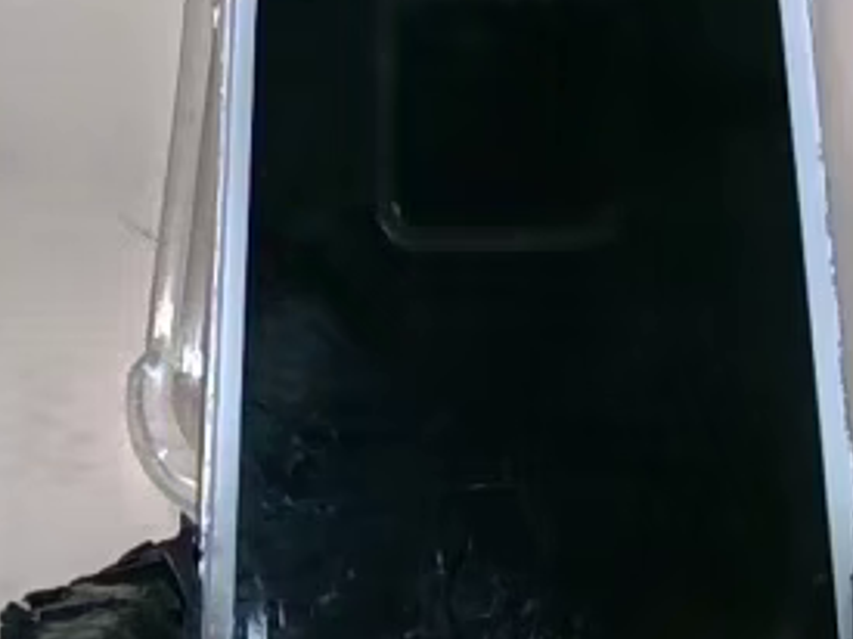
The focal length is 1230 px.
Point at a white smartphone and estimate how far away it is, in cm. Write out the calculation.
Pixel: (528, 485)
Edges: (212, 330), (835, 330)
Span in pixels = 835 - 212 = 623 px
Physical span ≈ 5.5 cm
Depth = focal length * physical span / span in pixels = 1230 * 5.5 / 623 = 10.9 cm
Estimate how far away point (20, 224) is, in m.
0.115
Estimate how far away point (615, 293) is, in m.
0.106
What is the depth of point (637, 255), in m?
0.107
